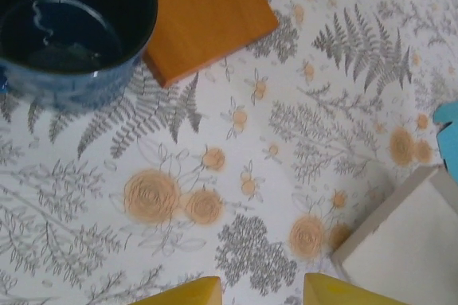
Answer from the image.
Operator: To remove the dark blue cup at pixel x=72, y=33 from the shot by discarding one half, right or left, which half goes?
Robot: Left.
Operator: Suppose a half-photo thumbnail must exclude the dark blue cup at pixel x=72, y=33. Which half, right or left, should it show?
Robot: Right.
